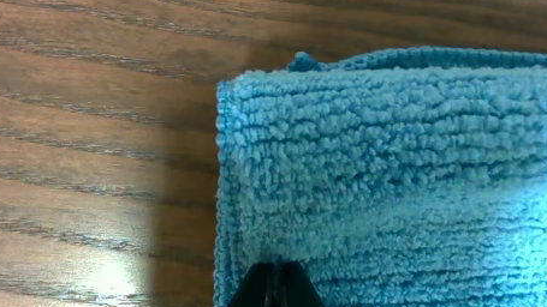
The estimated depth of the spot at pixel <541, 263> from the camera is ten centimetres.
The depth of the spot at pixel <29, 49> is nine centimetres.
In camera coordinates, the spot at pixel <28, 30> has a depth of nine centimetres.
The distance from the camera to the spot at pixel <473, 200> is nine centimetres.
